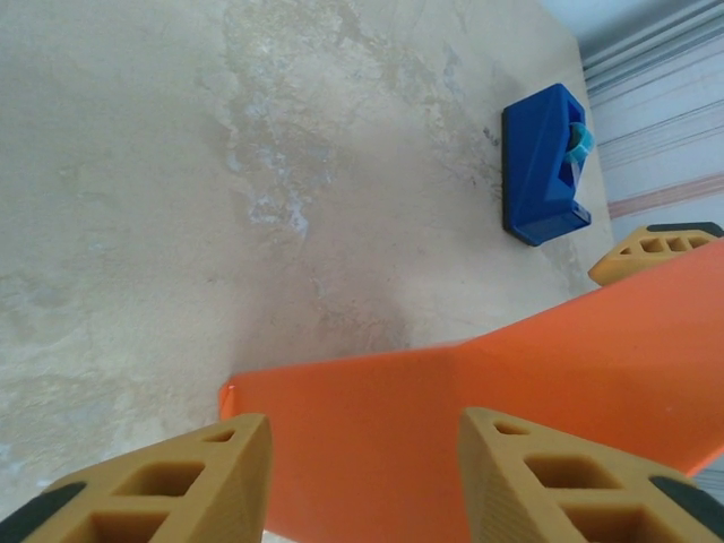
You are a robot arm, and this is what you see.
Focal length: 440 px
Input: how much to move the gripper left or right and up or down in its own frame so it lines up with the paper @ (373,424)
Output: right 0.2 in / down 1.7 in
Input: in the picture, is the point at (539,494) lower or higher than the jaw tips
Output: lower
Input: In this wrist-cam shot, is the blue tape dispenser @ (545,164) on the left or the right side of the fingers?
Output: right
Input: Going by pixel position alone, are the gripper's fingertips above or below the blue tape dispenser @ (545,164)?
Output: below
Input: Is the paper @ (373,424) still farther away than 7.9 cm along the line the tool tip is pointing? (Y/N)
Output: N
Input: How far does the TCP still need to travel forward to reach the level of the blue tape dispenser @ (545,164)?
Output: ~14.4 in
